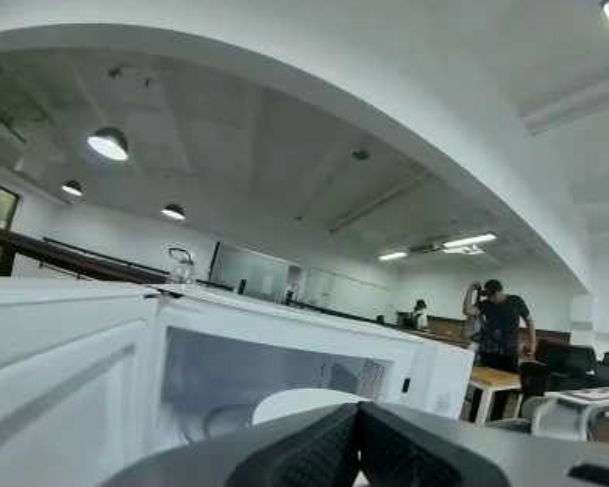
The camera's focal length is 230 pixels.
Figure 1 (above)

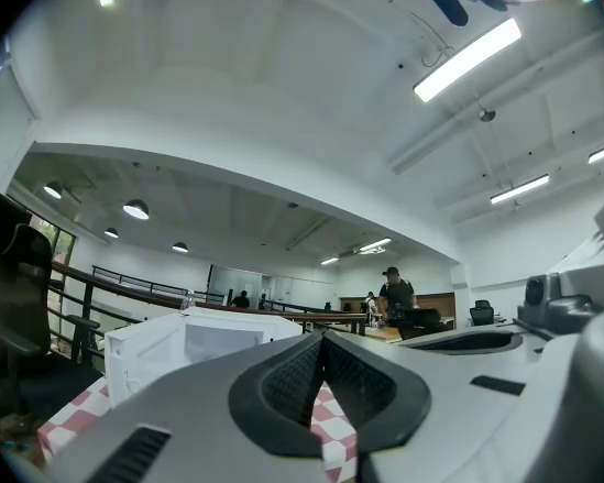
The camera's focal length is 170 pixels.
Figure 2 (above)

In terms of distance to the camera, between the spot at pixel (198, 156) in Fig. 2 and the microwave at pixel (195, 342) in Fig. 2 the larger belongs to the spot at pixel (198, 156) in Fig. 2.
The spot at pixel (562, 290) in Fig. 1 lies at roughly 8.7 ft from the camera.
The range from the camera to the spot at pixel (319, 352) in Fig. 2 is 0.3 ft.
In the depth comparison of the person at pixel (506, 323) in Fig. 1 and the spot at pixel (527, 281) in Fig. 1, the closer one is the person at pixel (506, 323) in Fig. 1.
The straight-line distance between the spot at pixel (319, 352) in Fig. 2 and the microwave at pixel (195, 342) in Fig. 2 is 2.3 ft.
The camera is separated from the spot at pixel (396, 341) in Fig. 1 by 0.9 ft.
